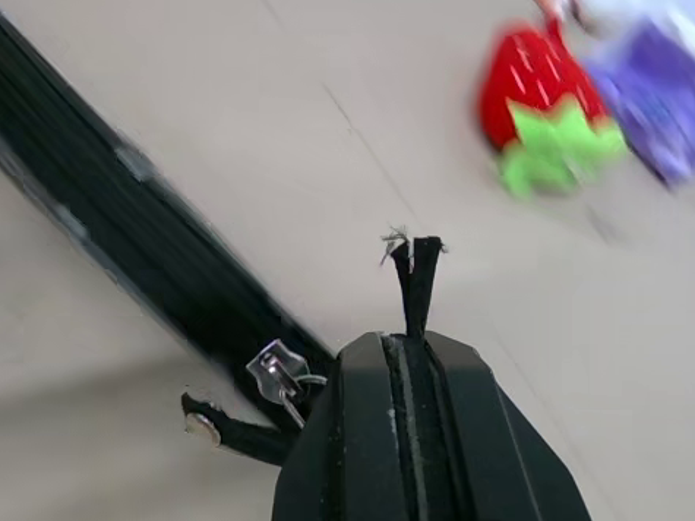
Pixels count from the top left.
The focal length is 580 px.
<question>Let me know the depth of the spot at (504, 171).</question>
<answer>Looks like 35.5 centimetres.</answer>
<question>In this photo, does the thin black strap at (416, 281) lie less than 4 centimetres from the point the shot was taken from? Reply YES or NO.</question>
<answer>NO</answer>
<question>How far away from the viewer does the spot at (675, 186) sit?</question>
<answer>About 47.7 centimetres.</answer>
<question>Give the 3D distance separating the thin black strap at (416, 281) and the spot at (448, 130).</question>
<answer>Best guess: 28.3 centimetres.</answer>
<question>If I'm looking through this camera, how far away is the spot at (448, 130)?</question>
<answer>Maybe 36.2 centimetres.</answer>
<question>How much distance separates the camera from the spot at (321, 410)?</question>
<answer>7.2 centimetres, roughly.</answer>
